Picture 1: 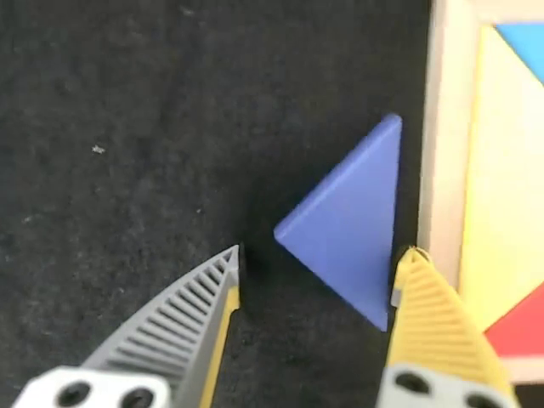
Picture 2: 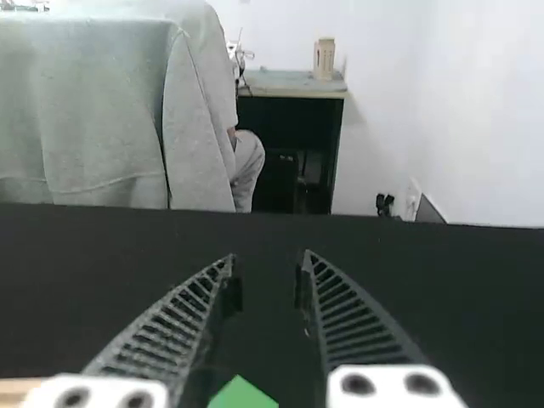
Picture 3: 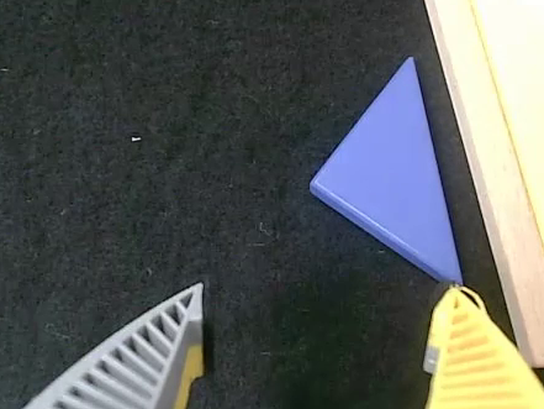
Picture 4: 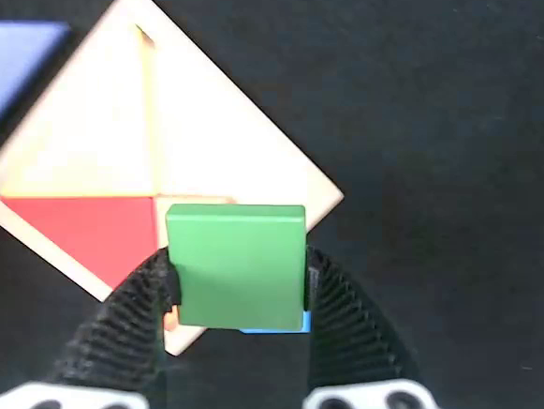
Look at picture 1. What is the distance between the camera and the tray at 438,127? From the look of it, the tray at 438,127 is 10.4cm from the camera.
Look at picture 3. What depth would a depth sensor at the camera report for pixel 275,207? The estimated depth of pixel 275,207 from the camera is 15.8cm.
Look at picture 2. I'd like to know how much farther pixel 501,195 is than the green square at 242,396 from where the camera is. With the green square at 242,396 set to zero depth, pixel 501,195 sits at 44.9cm.
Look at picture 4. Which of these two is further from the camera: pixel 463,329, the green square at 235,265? Between the green square at 235,265 and pixel 463,329, the one that lies farther from the camera is pixel 463,329.
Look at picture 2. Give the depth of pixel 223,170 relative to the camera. The estimated depth of pixel 223,170 from the camera is 61.8cm.
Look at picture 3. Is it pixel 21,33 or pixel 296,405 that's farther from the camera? Of pixel 21,33 and pixel 296,405, the camera is farther from pixel 21,33.
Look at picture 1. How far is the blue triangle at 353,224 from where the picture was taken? The range from the camera to the blue triangle at 353,224 is 11.0cm.
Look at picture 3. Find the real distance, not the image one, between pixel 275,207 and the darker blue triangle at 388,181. distance from pixel 275,207 to the darker blue triangle at 388,181 is roughly 3.1cm
